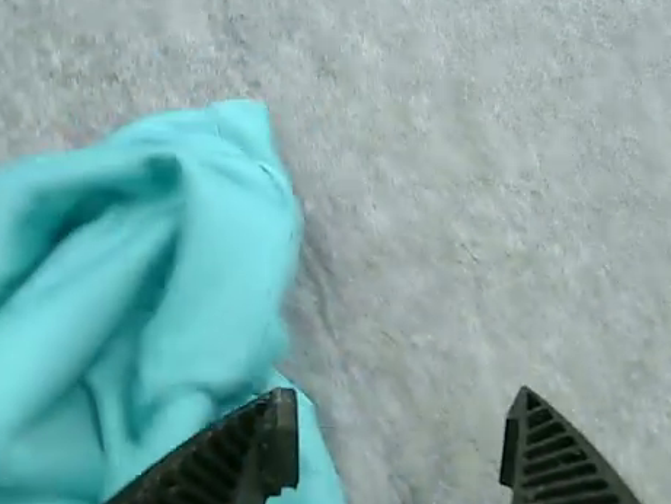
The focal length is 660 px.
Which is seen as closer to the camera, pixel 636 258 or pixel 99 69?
pixel 99 69

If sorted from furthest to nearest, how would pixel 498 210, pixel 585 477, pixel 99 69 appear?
pixel 498 210 → pixel 99 69 → pixel 585 477

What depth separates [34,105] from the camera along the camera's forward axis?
0.233 m

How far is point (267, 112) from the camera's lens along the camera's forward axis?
0.251 meters

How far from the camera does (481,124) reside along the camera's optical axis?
10.71 inches

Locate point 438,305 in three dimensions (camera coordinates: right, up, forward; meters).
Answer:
(0.040, -0.021, 0.260)

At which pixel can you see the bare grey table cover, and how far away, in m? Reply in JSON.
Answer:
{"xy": [574, 158], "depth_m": 0.280}

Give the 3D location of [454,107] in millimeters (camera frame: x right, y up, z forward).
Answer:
(48, 58, 270)

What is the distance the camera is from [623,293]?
0.278m

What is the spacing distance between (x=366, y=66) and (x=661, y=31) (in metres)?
0.136

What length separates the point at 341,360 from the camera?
0.248m

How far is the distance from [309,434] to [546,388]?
99 millimetres

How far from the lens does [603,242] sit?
0.914ft

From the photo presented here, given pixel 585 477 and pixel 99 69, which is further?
pixel 99 69

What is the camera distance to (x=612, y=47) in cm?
29.1

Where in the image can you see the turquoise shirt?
[63, 287]

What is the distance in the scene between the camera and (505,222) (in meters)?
0.269

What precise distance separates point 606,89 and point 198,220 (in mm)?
190

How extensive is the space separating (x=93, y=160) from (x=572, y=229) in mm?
187
